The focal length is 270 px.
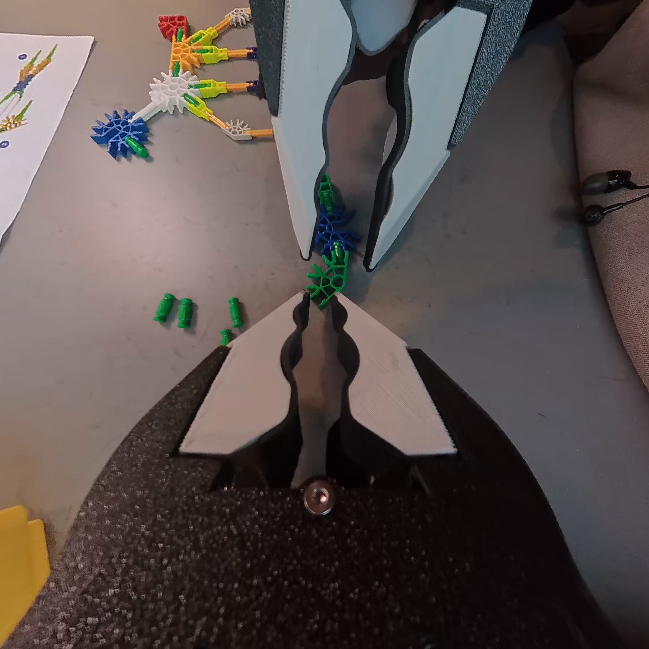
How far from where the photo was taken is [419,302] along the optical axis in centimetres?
16.5

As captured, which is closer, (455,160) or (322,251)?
(322,251)

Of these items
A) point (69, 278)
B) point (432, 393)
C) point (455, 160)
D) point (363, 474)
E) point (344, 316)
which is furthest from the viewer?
point (455, 160)

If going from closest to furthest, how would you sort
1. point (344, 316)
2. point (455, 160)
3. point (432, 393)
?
point (432, 393), point (344, 316), point (455, 160)

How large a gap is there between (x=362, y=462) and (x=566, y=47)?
35.0 centimetres

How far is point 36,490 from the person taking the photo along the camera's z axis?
0.457 ft

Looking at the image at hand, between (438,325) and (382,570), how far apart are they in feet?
0.450

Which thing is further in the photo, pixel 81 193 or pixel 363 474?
pixel 81 193

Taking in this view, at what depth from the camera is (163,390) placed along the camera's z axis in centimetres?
15.3

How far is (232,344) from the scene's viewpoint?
0.321 feet

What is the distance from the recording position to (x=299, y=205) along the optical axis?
132mm

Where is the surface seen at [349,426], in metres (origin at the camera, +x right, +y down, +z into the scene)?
(0.007, 0.027, 0.072)

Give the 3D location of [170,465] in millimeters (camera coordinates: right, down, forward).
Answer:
(-35, 32, 61)

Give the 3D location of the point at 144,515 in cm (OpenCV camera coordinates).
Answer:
(-3.5, 3.7, 5.3)

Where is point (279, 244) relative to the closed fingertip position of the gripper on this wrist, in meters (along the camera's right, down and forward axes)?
(-0.029, -0.037, 0.024)

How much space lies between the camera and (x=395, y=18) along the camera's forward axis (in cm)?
11.3

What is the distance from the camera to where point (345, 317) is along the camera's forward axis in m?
0.118

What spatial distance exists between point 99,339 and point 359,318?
0.509 feet

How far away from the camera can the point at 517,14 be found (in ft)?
0.316

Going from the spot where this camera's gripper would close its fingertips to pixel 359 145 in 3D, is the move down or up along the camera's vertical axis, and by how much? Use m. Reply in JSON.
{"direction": "up", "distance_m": 0.115}

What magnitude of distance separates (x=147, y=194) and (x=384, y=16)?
0.169 meters

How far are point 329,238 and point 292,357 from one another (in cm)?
10.0

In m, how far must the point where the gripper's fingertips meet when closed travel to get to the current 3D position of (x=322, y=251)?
0.036

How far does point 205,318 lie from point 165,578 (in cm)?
13.7

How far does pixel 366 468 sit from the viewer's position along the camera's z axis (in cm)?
7.4

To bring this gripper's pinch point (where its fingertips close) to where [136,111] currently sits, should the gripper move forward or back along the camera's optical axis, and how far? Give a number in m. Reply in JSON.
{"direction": "forward", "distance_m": 0.053}

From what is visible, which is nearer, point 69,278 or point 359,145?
point 69,278
